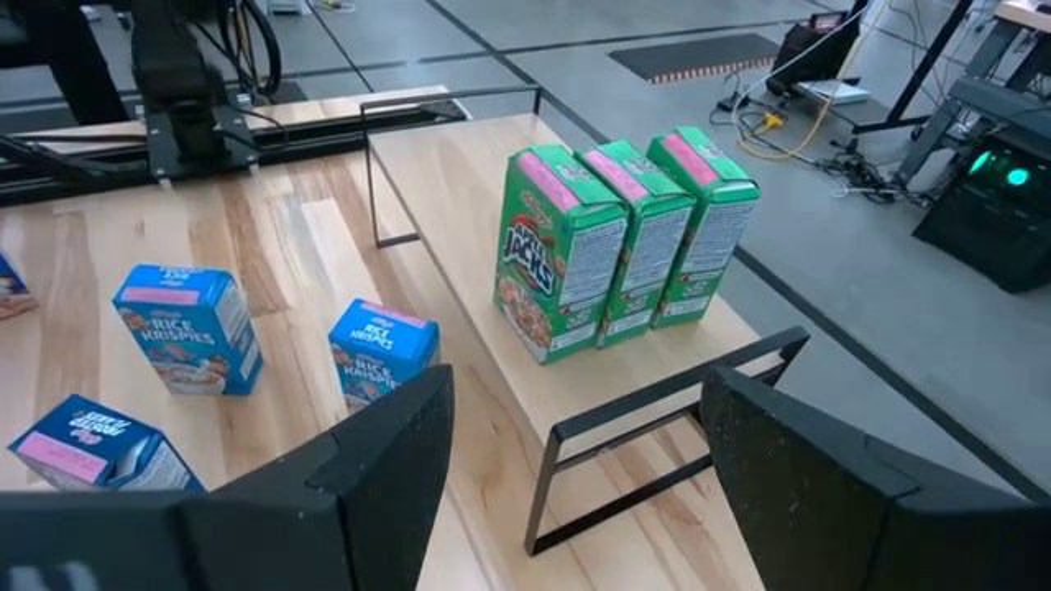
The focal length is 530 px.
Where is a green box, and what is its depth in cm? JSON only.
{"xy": [659, 199], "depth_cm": 30.3}
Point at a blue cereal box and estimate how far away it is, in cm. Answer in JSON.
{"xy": [181, 304], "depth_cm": 40.0}
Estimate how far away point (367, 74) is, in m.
2.88
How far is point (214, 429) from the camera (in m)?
0.46
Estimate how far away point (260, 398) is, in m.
0.49
